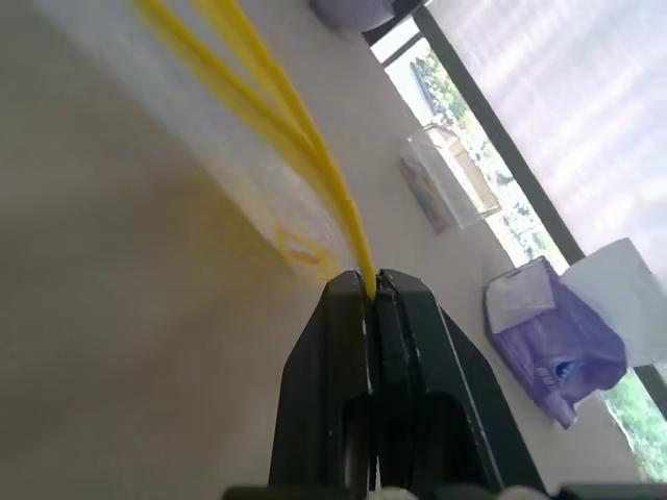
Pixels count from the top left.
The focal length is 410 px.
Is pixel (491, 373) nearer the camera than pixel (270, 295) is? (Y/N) Y
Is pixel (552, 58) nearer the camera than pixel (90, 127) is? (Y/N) N
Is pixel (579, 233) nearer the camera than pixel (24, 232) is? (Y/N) N
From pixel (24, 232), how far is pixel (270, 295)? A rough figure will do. 8 cm
